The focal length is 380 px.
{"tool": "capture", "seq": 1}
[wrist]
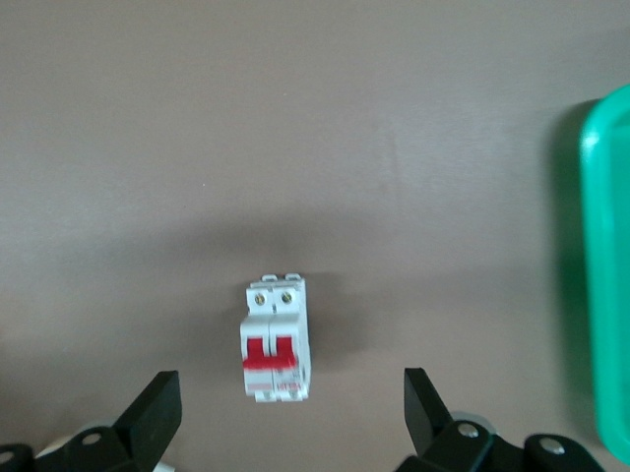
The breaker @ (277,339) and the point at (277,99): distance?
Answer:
168 mm.
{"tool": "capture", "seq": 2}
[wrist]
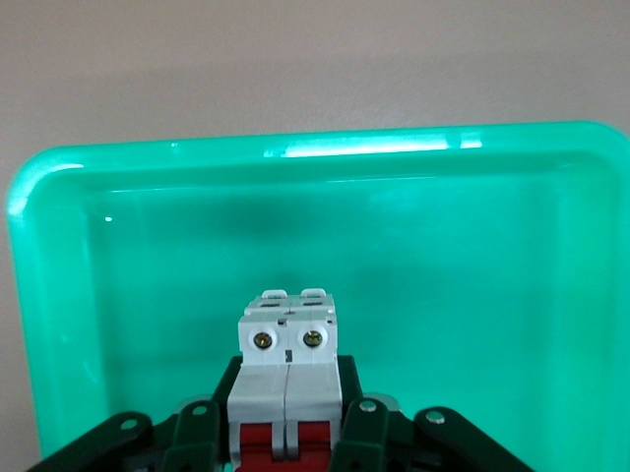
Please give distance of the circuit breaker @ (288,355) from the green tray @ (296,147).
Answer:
99 mm.
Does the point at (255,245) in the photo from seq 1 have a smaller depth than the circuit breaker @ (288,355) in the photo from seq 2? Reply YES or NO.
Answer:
NO.
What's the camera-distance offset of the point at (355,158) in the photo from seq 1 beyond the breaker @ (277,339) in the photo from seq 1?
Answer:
50 mm.
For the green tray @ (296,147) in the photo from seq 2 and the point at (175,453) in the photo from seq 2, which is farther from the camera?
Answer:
The green tray @ (296,147) in the photo from seq 2.
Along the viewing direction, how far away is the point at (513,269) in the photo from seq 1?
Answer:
279 mm.
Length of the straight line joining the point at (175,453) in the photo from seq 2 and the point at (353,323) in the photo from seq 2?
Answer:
148 mm.
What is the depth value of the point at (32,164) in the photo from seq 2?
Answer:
192 mm.
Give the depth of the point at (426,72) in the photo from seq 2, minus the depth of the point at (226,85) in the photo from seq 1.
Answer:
-68 mm.
